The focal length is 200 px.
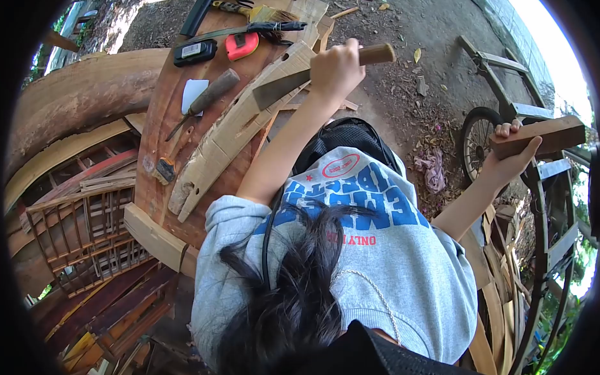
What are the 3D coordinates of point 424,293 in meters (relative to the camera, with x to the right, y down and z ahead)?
(0.130, 0.110, 0.153)

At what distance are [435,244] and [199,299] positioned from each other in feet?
0.906

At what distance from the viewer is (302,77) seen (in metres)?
0.292

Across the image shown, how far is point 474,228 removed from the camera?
1109 mm

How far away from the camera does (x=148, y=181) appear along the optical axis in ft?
1.393

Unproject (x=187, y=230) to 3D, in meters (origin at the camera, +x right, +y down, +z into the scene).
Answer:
(-0.310, 0.115, 0.470)

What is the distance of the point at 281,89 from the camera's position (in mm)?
311

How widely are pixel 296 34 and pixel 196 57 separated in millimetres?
212

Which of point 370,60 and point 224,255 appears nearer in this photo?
point 224,255

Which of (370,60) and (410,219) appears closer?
(410,219)

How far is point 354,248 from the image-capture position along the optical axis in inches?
8.14

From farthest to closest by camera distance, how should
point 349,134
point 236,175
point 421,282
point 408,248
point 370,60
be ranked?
point 236,175, point 349,134, point 370,60, point 408,248, point 421,282

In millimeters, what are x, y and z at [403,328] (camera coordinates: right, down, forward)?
(100, 138, 135)

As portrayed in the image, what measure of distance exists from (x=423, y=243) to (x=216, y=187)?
41.3cm

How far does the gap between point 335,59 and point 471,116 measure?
1.327m

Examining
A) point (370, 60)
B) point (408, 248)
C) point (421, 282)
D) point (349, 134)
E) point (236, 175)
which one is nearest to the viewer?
point (421, 282)

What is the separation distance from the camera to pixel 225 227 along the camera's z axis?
24.2 cm

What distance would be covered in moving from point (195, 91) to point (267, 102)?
0.173 meters

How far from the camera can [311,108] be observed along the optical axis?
10.63 inches

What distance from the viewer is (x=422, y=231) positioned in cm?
19.0

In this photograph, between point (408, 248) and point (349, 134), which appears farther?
point (349, 134)

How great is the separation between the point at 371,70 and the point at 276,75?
1069mm

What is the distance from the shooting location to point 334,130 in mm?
376
